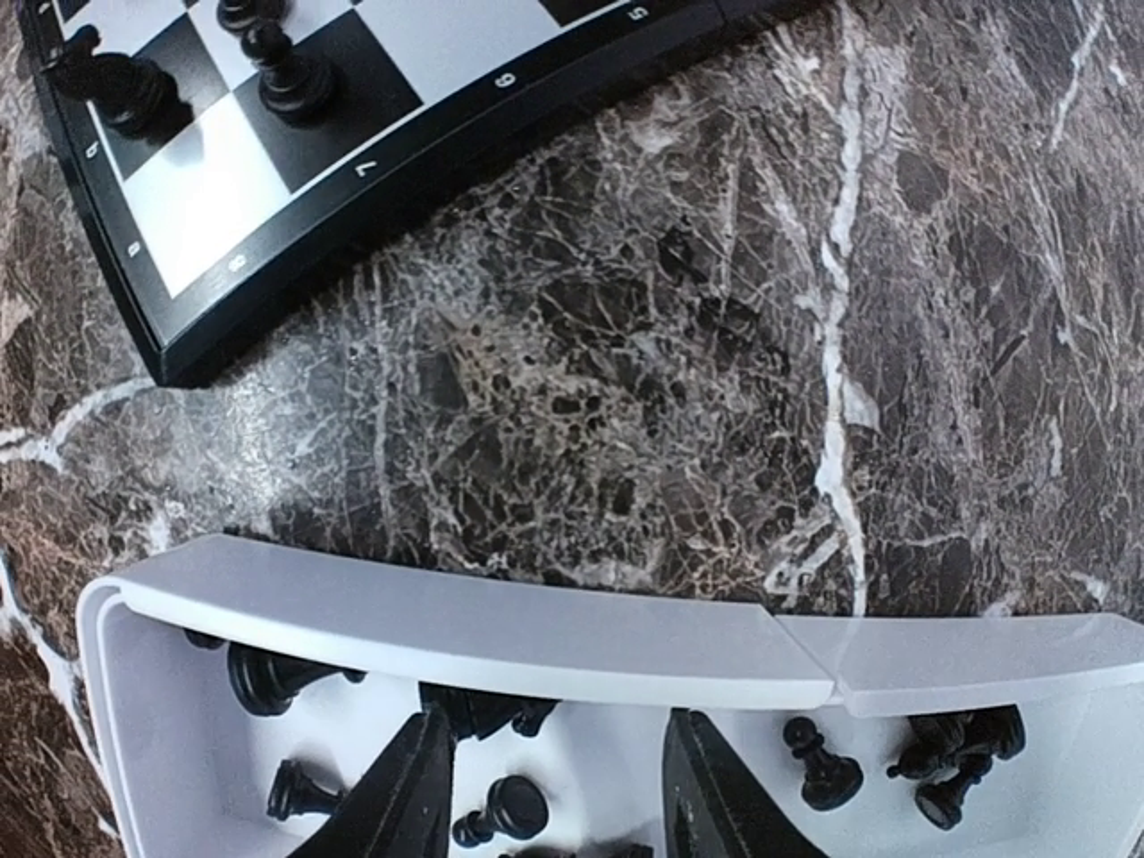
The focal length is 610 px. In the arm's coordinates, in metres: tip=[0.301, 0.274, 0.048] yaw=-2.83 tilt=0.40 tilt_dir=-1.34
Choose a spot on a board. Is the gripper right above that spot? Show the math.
Board: at (208, 213)
Where the gripper would land: (552, 657)
Gap right in the picture ~ -0.070 m
Gap up in the picture ~ 0.096 m
Picture right, in the arm's axes = (cos(yaw), sin(yaw)) = (cos(-2.83), sin(-2.83)) = (-0.952, -0.307)
Picture up, in the arm's axes = (-sin(yaw), cos(yaw)) = (0.307, -0.952)
Move = gap right * picture right + gap up * picture up = -0.070 * (-0.952, -0.307) + 0.096 * (0.307, -0.952) = (0.096, -0.070) m
New position = tip + move = (0.301, 0.274) + (0.096, -0.070) = (0.397, 0.204) m
Distance to move = sqrt(0.096**2 + (-0.070)**2) = 0.119 m
Lined up (within 0.02 m)? 0.119 >= 0.02, so no
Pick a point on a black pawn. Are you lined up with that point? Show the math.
Black pawn: at (832, 782)
Where the gripper would land: (552, 657)
Gap right in the picture ~ 0.065 m
Gap up in the picture ~ -0.032 m
Picture right, in the arm's axes = (cos(yaw), sin(yaw)) = (cos(-2.83), sin(-2.83)) = (-0.952, -0.307)
Picture up, in the arm's axes = (-sin(yaw), cos(yaw)) = (0.307, -0.952)
Move = gap right * picture right + gap up * picture up = 0.065 * (-0.952, -0.307) + (-0.032) * (0.307, -0.952) = (-0.072, 0.011) m
New position = tip + move = (0.301, 0.274) + (-0.072, 0.011) = (0.229, 0.285) m
Distance to move = sqrt((-0.072)**2 + 0.011**2) = 0.073 m
Lined up (within 0.02 m)? 0.073 >= 0.02, so no
